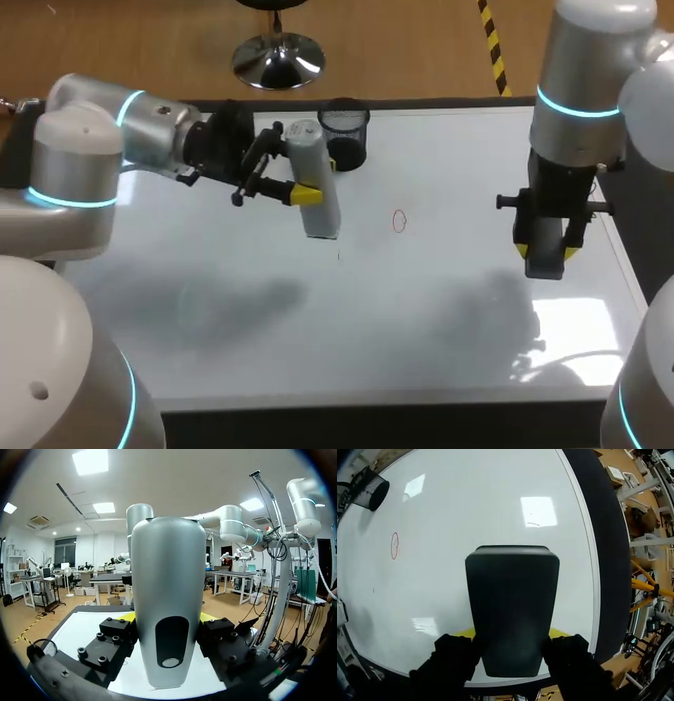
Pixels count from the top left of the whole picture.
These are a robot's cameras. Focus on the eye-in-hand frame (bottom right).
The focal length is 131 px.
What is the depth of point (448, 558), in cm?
17.3
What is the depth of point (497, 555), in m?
0.065
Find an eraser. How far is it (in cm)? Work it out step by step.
Pixel: (512, 609)
Edges: (471, 611), (553, 611)
Apparent size = 553 - 471 = 82 px
Physical size ≈ 4.9 cm
Distance from the camera = focal length × physical size / apparent size = 131 × 4.9 / 82 = 7.8 cm
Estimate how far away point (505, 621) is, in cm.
7.7
